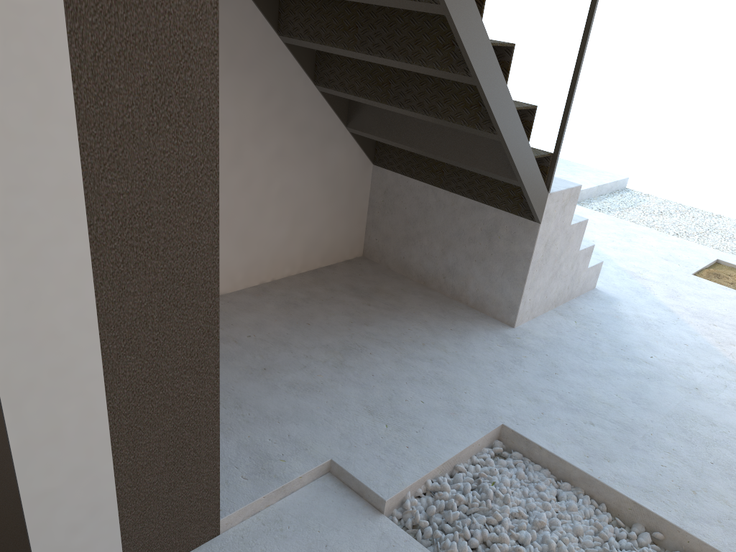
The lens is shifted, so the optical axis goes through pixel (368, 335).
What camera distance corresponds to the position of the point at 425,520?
2.21m

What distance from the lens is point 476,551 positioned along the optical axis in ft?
6.89

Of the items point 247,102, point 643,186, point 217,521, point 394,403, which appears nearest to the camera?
point 217,521

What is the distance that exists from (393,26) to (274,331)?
1427 mm

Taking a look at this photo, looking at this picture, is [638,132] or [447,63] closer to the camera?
[447,63]

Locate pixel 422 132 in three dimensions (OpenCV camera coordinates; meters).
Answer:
(0.27, -1.00, 3.11)

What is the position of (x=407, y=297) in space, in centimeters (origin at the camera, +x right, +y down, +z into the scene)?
(22, -21, 355)

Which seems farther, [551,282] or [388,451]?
[551,282]

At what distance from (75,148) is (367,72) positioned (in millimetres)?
1991

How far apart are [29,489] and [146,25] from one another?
1.02 metres

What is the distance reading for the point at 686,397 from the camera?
2940mm

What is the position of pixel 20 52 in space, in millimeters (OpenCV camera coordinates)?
(-586, -478, 1071)

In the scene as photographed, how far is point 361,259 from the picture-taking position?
156 inches

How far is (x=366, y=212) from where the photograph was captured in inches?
153

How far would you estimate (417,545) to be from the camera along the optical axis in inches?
80.7

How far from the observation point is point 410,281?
12.3 ft

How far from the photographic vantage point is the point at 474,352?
3087mm

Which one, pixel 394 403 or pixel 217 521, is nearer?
pixel 217 521

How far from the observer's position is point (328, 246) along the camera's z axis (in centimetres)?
377

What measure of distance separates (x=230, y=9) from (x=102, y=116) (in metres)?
1.79

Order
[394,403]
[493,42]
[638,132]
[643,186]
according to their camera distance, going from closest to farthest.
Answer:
[493,42], [394,403], [643,186], [638,132]

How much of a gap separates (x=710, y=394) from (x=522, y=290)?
100 centimetres

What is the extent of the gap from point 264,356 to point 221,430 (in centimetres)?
56
